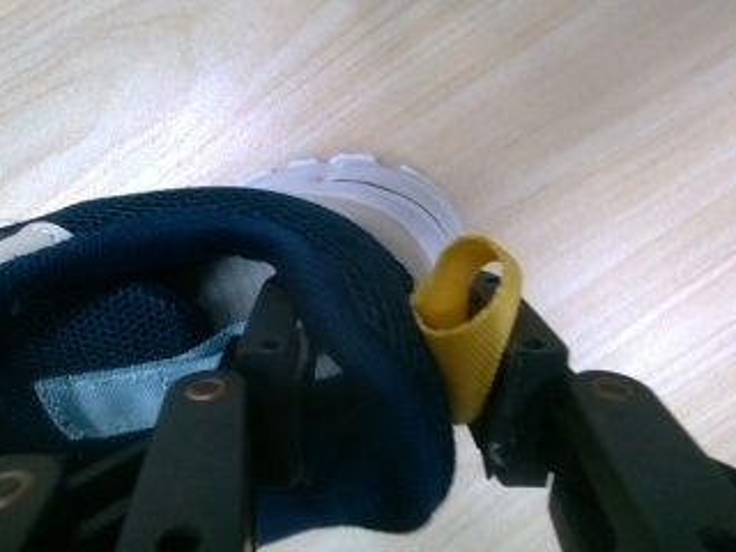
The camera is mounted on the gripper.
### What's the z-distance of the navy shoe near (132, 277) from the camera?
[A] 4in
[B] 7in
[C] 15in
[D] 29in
[A]

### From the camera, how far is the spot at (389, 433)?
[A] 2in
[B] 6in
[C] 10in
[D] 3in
[D]

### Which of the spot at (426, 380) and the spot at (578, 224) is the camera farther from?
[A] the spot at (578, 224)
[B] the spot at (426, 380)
[A]

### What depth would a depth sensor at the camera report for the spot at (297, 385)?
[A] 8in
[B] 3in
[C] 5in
[B]

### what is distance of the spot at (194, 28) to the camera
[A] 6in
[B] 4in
[A]

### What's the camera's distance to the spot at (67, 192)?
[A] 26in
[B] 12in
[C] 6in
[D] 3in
[C]

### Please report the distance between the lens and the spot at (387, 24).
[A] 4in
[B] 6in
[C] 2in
[B]

